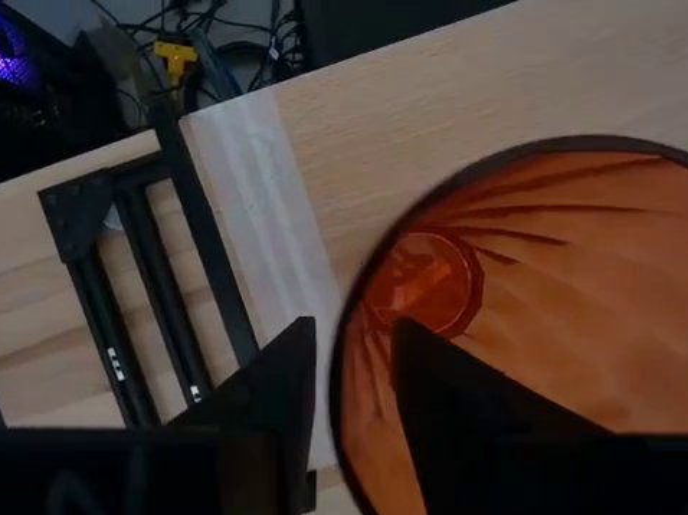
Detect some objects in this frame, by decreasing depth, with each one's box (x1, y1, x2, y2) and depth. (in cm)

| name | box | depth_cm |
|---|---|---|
| yellow cable connector | [154, 40, 197, 85] | 117.8 |
| black metal frame | [39, 99, 259, 427] | 37.1 |

